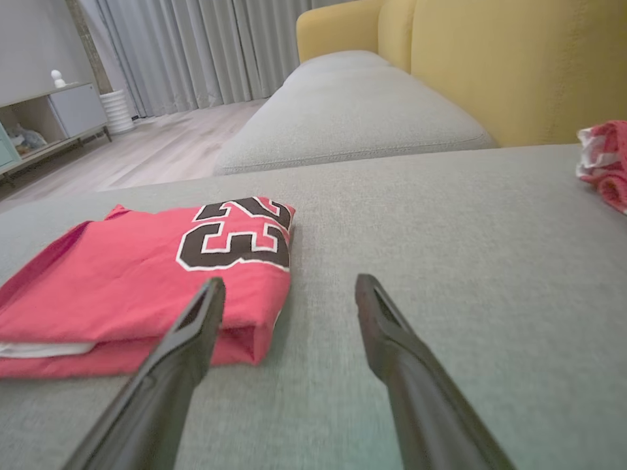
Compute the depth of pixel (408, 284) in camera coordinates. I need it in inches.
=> approx. 8.3 in
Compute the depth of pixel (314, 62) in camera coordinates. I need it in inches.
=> approx. 80.8 in
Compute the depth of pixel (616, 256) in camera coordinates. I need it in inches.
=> approx. 8.5 in
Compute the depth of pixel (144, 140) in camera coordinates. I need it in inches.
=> approx. 101.6 in
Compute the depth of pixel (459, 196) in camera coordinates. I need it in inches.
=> approx. 11.8 in
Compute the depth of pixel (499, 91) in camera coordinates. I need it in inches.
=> approx. 24.9 in
